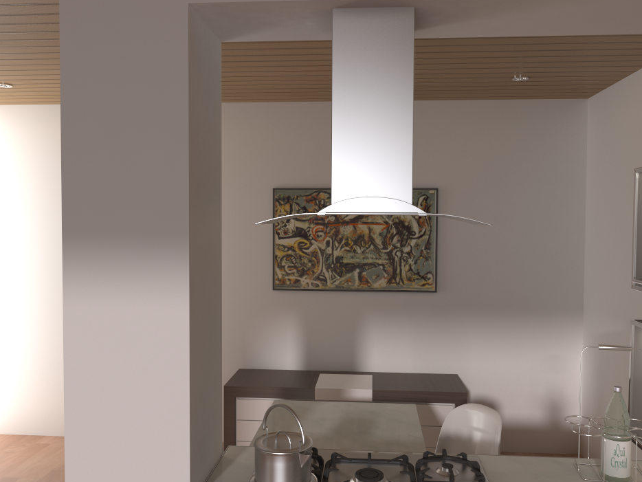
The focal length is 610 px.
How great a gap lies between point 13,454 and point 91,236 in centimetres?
358

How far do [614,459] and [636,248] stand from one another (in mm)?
1308

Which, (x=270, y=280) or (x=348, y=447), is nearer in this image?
(x=348, y=447)

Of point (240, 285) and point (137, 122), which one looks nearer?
point (137, 122)

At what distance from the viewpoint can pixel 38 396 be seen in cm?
501

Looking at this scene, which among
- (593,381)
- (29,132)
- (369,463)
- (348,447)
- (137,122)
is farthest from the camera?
(29,132)

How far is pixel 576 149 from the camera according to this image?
15.0 feet

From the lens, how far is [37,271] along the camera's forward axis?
4973mm

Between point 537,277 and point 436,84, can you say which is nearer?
point 436,84

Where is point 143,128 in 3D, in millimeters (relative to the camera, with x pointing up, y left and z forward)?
(341, 538, 1848)

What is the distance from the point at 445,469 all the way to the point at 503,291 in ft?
9.06

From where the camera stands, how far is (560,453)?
4.67m

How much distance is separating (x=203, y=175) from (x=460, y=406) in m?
1.94

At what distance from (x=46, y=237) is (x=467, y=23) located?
4.07m

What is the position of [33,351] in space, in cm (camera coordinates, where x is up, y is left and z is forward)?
(-90, 236, 500)

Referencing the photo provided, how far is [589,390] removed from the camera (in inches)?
176

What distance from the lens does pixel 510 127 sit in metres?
4.61

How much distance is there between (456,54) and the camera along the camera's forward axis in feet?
11.0

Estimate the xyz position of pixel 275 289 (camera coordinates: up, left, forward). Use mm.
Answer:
(-383, 353, 4788)

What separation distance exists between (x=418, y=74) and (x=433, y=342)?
2.05 metres

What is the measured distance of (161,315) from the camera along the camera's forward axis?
1.86 m

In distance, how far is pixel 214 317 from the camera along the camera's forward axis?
7.07 ft

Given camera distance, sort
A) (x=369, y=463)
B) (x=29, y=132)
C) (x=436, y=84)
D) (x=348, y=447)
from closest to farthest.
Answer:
(x=369, y=463)
(x=348, y=447)
(x=436, y=84)
(x=29, y=132)
